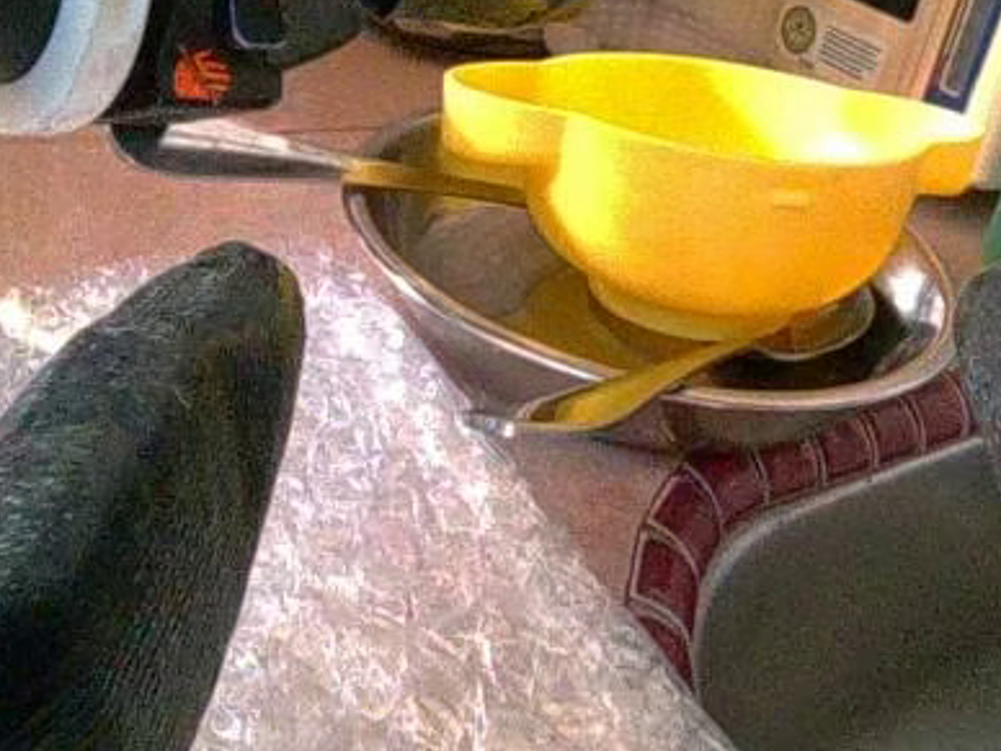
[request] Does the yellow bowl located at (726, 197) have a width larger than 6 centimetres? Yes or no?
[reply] yes
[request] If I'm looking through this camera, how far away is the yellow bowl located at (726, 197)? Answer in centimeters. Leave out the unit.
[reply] 23.9
